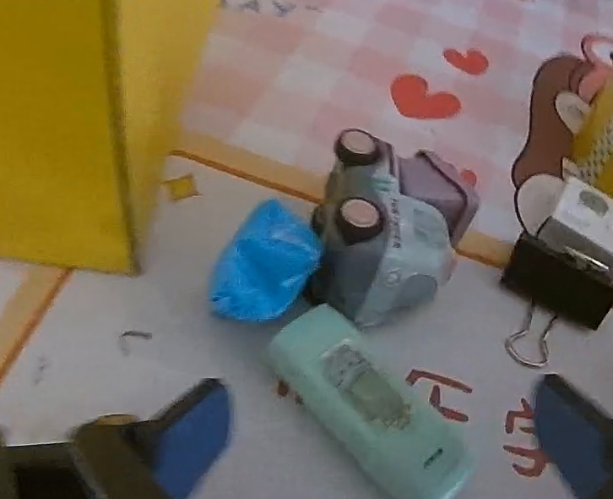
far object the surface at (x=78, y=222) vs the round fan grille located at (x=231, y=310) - Not visible.
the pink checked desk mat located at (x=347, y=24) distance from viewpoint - 31.7 centimeters.
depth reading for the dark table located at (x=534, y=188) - Dark table not visible.
